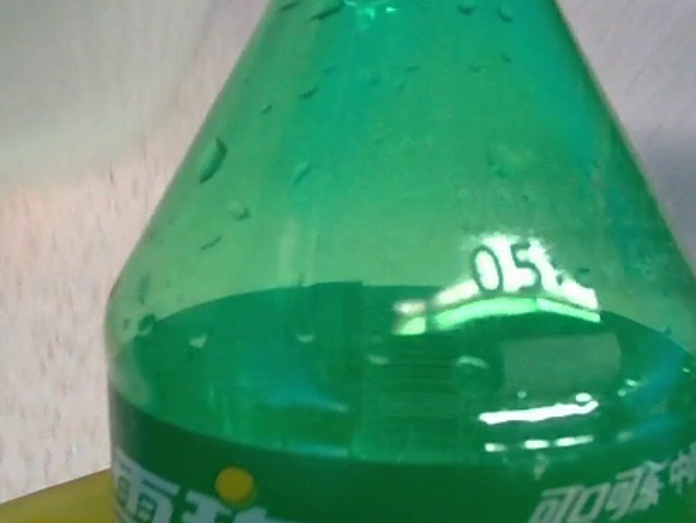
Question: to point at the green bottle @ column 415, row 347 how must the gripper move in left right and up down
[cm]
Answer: Right by 0.1 centimetres, up by 4.2 centimetres.

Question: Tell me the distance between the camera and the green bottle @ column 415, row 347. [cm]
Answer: 5.1 centimetres.

